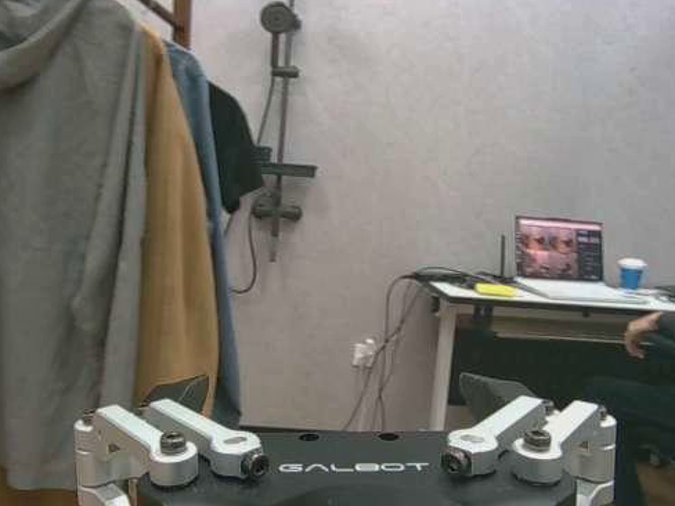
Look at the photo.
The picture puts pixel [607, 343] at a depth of 1.82 meters.
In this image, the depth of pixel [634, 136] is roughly 2.22 meters.
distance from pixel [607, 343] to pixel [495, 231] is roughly 0.61 meters
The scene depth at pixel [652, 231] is 2.27 meters.
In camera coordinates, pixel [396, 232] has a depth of 2.19 meters.
